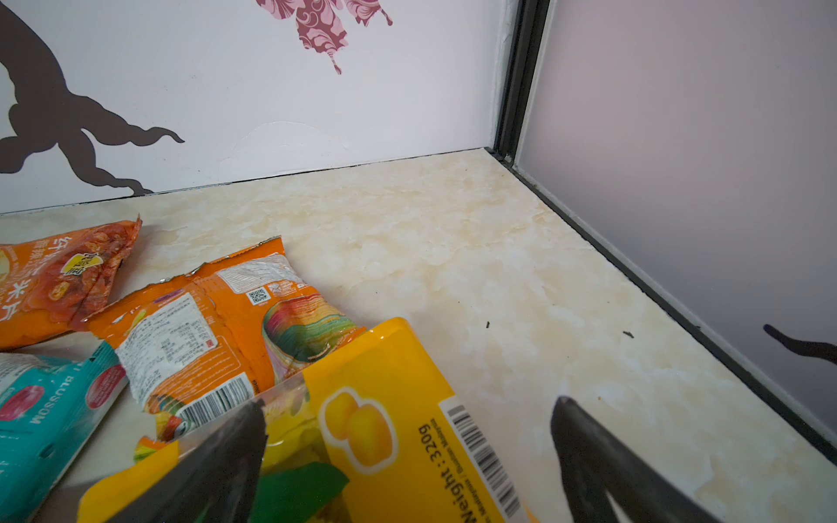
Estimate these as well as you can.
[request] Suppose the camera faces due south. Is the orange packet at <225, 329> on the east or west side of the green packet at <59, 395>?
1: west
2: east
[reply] 1
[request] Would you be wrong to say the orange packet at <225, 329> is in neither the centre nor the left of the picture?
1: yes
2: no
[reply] 1
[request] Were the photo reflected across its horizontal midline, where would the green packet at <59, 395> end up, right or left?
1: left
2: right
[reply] 1
